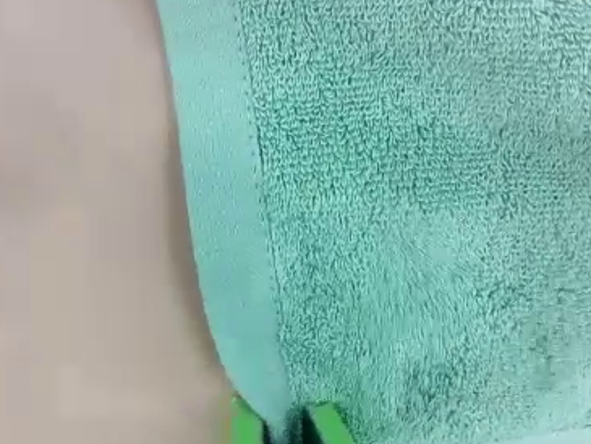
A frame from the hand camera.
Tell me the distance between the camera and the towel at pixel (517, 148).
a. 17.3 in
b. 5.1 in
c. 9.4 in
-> b
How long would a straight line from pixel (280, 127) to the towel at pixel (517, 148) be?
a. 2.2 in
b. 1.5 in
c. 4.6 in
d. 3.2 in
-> a
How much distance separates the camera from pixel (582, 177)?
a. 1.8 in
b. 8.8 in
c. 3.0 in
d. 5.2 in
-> d
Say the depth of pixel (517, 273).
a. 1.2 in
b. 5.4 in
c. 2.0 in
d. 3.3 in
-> b
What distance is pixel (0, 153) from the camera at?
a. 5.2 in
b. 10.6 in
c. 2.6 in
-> a
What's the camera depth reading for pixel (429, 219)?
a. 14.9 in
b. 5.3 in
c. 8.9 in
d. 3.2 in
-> b
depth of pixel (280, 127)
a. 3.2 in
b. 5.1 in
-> b
